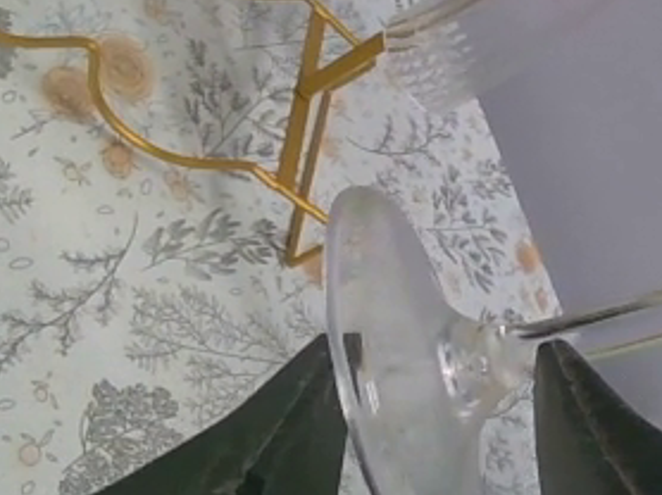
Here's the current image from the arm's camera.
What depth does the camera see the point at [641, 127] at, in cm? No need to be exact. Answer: Approx. 78 cm.
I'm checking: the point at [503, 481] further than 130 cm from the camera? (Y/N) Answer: N.
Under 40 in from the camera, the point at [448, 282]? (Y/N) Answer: Y.
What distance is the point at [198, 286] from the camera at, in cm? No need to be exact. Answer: Approx. 49 cm.
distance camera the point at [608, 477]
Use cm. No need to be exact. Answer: Approx. 9 cm.
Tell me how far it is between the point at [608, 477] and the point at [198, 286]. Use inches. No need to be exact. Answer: Approx. 16 in.
